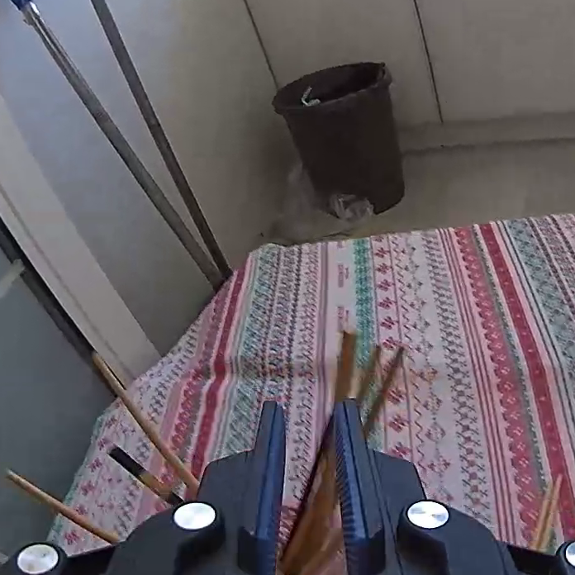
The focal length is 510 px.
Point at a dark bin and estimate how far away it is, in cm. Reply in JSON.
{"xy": [337, 111], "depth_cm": 94.9}
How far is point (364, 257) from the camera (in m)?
0.587
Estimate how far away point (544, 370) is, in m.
0.395
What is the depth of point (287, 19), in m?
1.099
